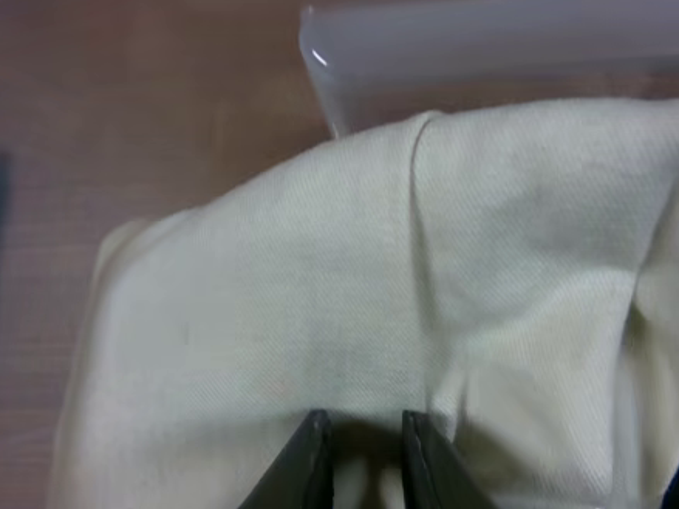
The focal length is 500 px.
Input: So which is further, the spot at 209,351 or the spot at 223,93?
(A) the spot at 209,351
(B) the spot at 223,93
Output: (B) the spot at 223,93
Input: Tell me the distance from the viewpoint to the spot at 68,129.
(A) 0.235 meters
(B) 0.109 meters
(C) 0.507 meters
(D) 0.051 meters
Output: (A) 0.235 meters
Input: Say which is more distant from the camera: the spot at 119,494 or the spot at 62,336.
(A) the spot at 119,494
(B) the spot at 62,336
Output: (B) the spot at 62,336
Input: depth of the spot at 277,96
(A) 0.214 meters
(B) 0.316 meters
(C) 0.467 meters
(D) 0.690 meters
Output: (A) 0.214 meters
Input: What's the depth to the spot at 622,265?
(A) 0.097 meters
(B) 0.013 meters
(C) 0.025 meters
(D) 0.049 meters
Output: (A) 0.097 meters
